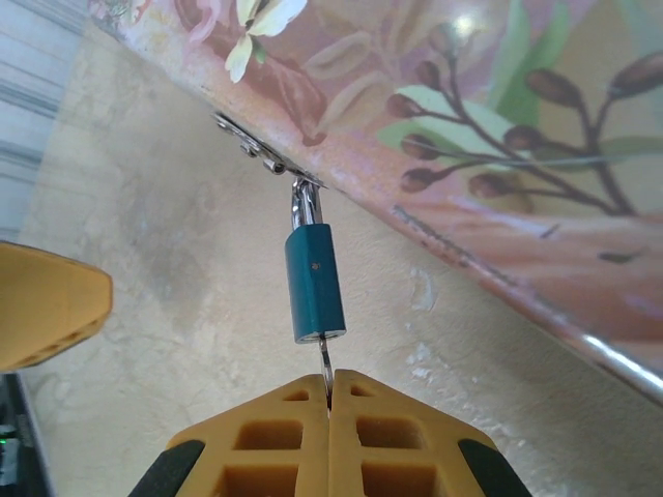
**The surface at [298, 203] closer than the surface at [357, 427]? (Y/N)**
N

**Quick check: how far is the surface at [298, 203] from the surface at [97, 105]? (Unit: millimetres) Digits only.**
396

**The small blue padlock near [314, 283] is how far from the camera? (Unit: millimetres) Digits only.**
88

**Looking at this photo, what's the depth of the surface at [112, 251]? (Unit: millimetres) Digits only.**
312

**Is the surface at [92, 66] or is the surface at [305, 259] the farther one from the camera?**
surface at [92, 66]

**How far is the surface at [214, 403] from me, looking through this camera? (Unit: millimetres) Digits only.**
197

